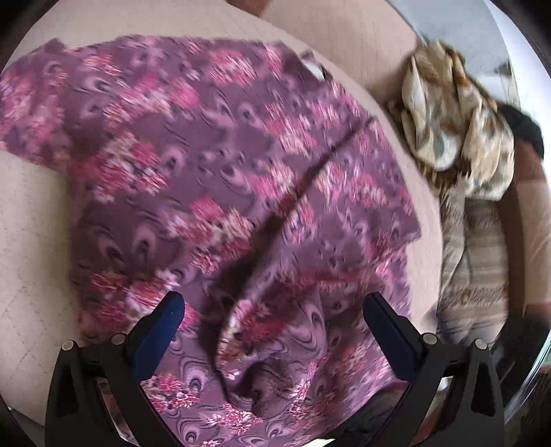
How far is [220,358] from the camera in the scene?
147 mm

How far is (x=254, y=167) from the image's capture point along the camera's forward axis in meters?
0.20

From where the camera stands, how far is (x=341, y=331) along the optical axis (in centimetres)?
21.4

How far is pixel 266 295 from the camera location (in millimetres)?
182

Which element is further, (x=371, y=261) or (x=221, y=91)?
(x=371, y=261)

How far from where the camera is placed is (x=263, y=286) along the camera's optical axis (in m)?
0.18

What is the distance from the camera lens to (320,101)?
0.825 feet

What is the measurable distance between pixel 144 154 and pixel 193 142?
4.5cm

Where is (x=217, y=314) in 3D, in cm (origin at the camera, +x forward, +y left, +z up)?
(15.9, 4.7, -7.0)

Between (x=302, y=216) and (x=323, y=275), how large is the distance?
2.61 inches

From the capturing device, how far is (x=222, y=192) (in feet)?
0.57

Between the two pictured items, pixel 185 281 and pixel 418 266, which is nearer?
pixel 185 281

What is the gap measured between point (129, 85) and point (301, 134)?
19.9 cm

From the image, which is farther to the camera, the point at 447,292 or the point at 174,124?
the point at 447,292

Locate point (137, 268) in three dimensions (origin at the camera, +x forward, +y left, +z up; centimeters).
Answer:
(12.9, 10.0, -2.8)

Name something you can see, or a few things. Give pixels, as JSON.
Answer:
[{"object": "striped cushion", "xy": [475, 261]}, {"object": "pink sofa seat", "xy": [31, 219]}]

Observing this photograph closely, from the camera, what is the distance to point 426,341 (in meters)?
0.06

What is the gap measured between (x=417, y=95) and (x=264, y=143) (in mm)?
416
